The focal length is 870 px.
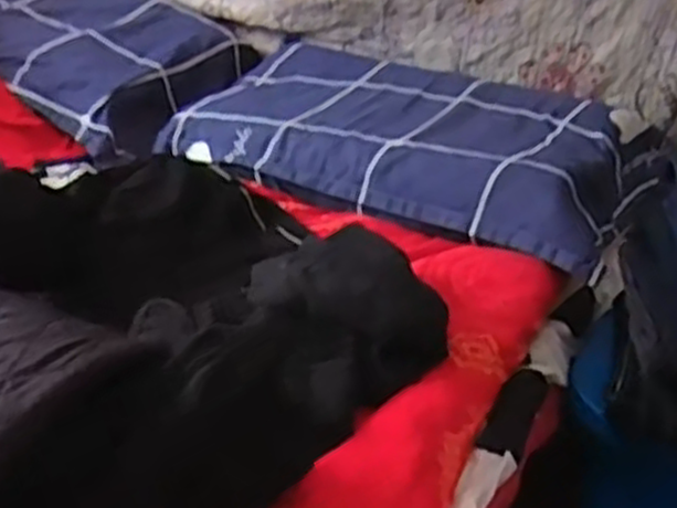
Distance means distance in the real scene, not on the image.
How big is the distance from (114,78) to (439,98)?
0.461 m

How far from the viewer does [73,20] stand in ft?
4.481

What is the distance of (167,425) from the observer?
57.6cm

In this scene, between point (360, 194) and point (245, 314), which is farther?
point (360, 194)

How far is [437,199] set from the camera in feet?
3.318

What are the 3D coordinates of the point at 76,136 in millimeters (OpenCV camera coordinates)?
(-363, -163, 1222)

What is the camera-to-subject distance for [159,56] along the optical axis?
4.240 feet

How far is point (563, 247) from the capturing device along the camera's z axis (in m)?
0.935

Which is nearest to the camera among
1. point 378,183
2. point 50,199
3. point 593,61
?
point 50,199

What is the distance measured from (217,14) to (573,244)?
0.788 meters

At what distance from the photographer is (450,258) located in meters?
0.937

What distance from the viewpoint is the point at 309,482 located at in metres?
0.682

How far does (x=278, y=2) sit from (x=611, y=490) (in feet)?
2.930

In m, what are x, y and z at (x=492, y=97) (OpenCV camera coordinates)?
(0.205, -0.209, 1.161)

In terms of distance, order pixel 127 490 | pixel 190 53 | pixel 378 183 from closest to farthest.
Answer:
pixel 127 490, pixel 378 183, pixel 190 53

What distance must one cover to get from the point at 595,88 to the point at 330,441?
0.705 meters

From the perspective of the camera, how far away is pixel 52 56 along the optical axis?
50.19 inches

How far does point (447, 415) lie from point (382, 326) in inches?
3.86

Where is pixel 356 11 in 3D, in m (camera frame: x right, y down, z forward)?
(0.027, -0.367, 1.319)

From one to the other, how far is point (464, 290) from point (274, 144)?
0.375 meters

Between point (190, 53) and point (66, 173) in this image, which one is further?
point (190, 53)

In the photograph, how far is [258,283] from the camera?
33.12 inches

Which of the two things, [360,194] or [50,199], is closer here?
[50,199]
